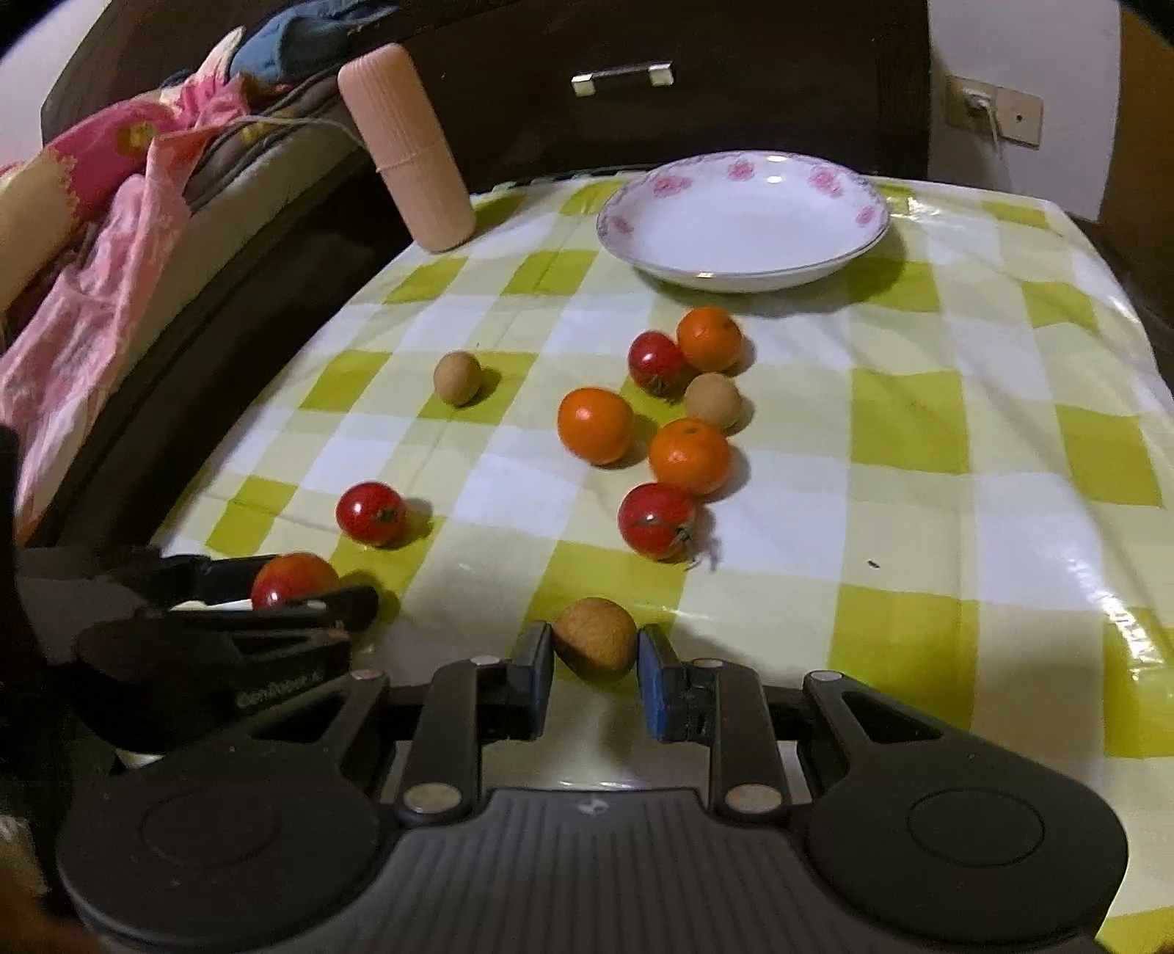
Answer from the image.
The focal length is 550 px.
(1) The red tomato at 658,514 needs to end up where the pink ribbed cylinder at 385,97 is; how far left/right, up/down and forward/back should it go by the camera's axes? Answer in cm. No need to be exact.
Solution: 18 centimetres to the left, then 31 centimetres up, then 10 centimetres forward
(2) To bring the red tomato at 658,514 to the red fruit at 373,514, should the robot move it toward the left or the right side of the image?
Solution: left
(3) Looking at the picture, is the pink ribbed cylinder down or up from the red fruit at 373,514? Just say which.
Solution: up
(4) Does the red tomato at 658,514 come in narrower than 5.8 centimetres? Return a boolean.
Solution: true
